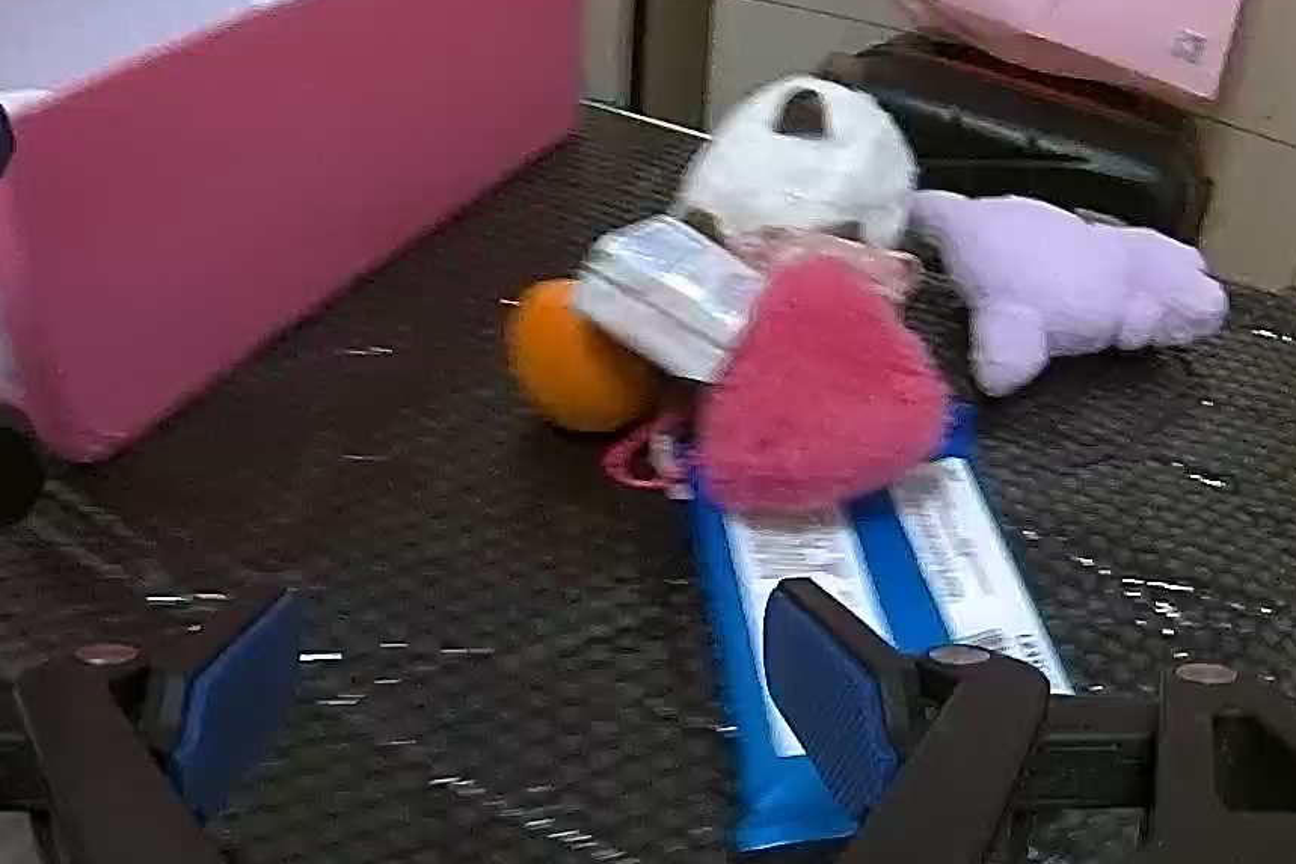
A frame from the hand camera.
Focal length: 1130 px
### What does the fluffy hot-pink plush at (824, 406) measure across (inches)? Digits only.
2.1

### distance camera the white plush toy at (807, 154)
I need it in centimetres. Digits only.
35.2

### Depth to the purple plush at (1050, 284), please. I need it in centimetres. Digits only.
33.6

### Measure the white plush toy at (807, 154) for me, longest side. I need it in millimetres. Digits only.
75

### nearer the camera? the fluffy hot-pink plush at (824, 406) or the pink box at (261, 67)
fluffy hot-pink plush

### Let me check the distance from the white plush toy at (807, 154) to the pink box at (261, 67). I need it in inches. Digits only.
6.8

